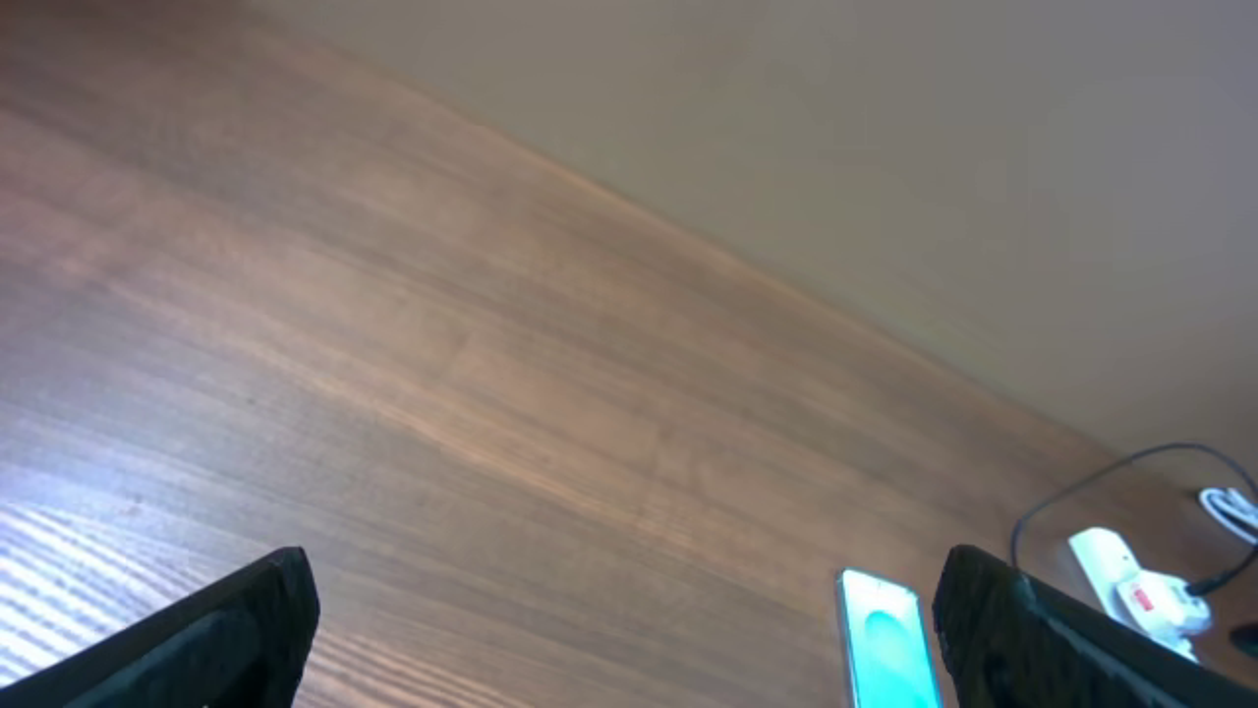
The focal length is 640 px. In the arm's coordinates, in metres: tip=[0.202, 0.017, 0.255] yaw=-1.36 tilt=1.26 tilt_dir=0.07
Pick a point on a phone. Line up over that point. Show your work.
Phone: at (889, 655)
Going straight down, the gripper lands: below the picture
Offset right in the picture ≈ 0.314 m
Offset up in the picture ≈ 0.117 m
Picture right, in the arm's axes = (cos(yaw), sin(yaw)) = (cos(-1.36), sin(-1.36)) = (0.209, -0.978)
Picture up, in the arm's axes = (-sin(yaw), cos(yaw)) = (0.978, 0.209)
Move = offset right × picture right + offset up × picture up = 0.314 × (0.209, -0.978) + 0.117 × (0.978, 0.209) = (0.180, -0.283) m
New position = tip + move = (0.202, 0.017) + (0.180, -0.283) = (0.382, -0.266) m
Length of the move = √(0.180² + (-0.283)²) = 0.335 m
Lined up before the move (within 0.02 m)? 0.335 ≥ 0.02, so no
